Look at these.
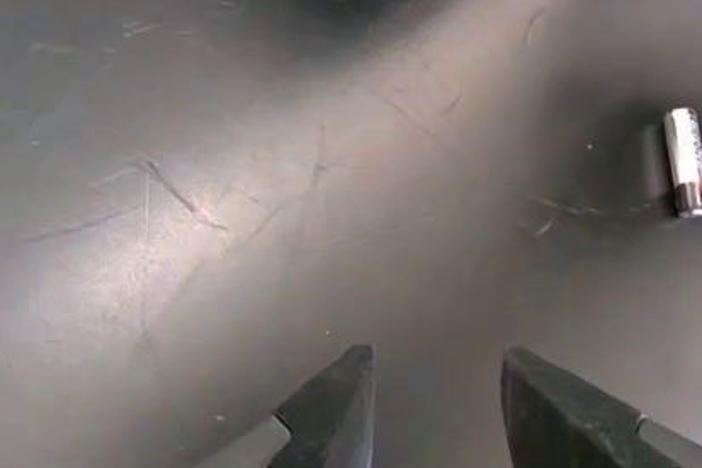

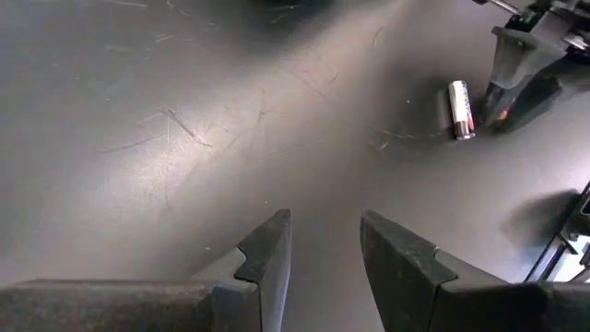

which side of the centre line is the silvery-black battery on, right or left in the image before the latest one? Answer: right
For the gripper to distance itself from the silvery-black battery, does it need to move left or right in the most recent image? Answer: left
